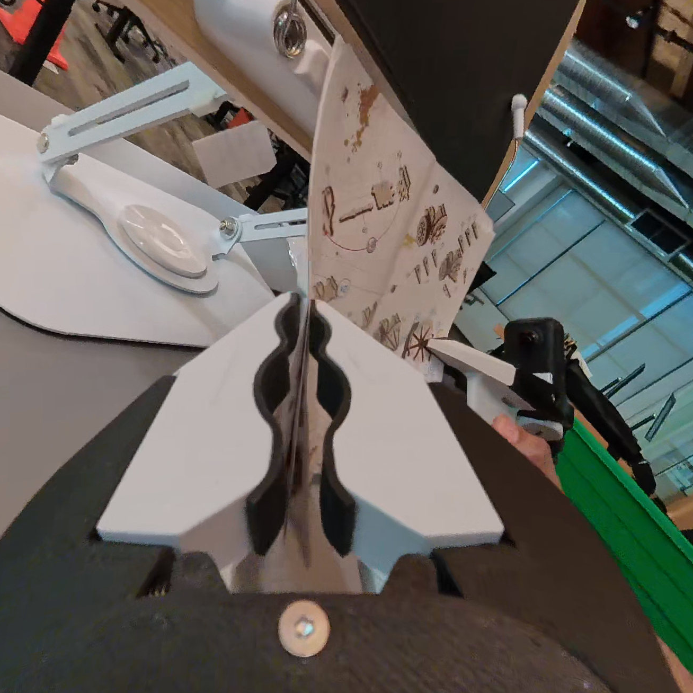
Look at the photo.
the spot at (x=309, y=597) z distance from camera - 0.053 m.
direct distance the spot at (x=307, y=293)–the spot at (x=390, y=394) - 0.057 m.
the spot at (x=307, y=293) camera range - 0.137 m.
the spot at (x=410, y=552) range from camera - 0.067 m.
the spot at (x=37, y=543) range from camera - 0.059 m.
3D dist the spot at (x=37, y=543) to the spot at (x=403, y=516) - 0.055 m.
